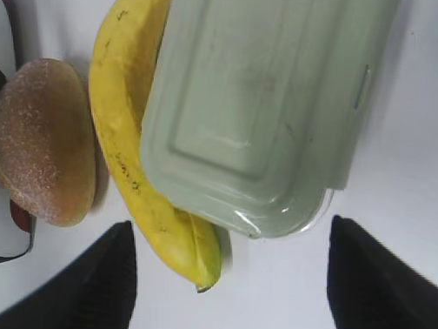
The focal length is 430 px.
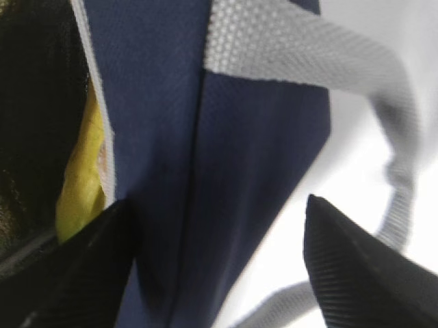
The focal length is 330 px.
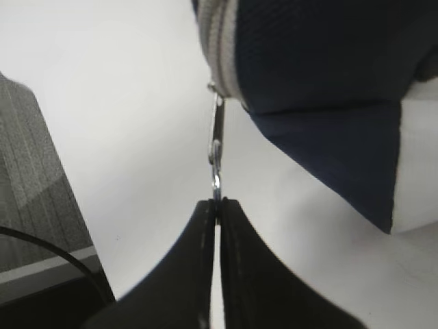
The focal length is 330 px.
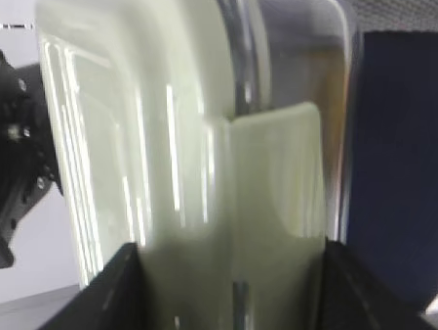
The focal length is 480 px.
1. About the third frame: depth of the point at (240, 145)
about 228 millimetres
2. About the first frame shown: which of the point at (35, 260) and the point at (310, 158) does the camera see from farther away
the point at (35, 260)
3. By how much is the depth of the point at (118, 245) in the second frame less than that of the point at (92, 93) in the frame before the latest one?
180 millimetres
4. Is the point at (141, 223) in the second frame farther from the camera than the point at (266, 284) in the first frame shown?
no
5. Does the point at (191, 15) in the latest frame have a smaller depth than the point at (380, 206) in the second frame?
yes
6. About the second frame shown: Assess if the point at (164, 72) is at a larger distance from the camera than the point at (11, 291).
yes
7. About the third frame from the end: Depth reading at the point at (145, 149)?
about 109 millimetres
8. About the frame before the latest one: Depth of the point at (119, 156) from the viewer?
about 255 millimetres
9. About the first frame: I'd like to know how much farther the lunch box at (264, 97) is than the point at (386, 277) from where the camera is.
about 92 millimetres
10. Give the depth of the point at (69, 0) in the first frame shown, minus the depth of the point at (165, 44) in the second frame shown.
241 millimetres
